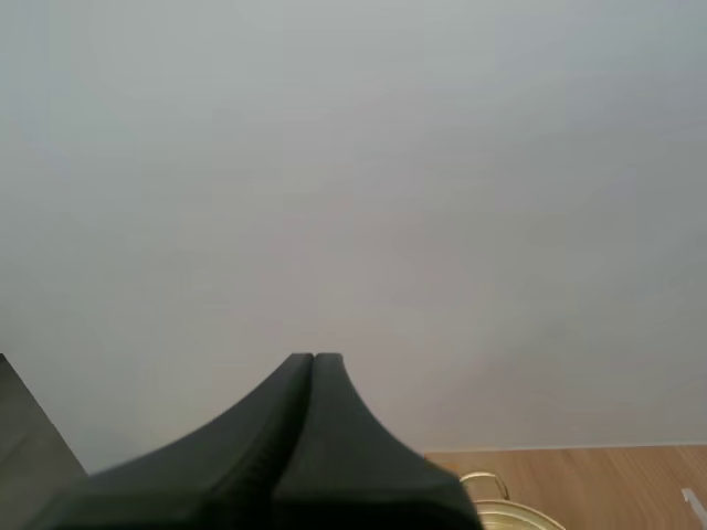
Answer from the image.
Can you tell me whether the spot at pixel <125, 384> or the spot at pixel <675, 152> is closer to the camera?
The nearer one is the spot at pixel <675, 152>.
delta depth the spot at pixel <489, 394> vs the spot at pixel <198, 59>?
0.164 m, approximately.
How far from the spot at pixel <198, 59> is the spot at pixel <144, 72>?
Best guess: 0.049 m.
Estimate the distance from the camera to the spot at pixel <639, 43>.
Close to 0.335 m.
